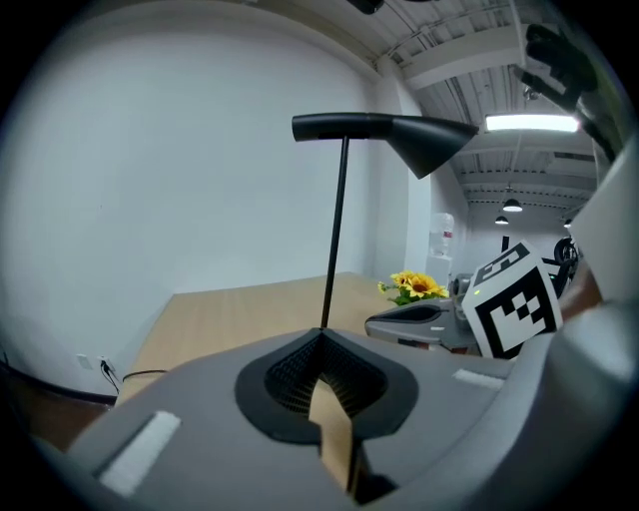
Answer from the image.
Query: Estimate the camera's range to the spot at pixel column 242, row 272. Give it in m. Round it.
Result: Close to 0.63 m.
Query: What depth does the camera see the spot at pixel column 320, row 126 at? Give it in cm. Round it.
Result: Somewhere near 18 cm.
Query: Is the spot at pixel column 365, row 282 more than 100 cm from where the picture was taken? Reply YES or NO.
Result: NO
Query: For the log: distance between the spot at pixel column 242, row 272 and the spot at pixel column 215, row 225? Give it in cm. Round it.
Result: roughly 24 cm
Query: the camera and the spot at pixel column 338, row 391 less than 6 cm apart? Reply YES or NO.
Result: NO
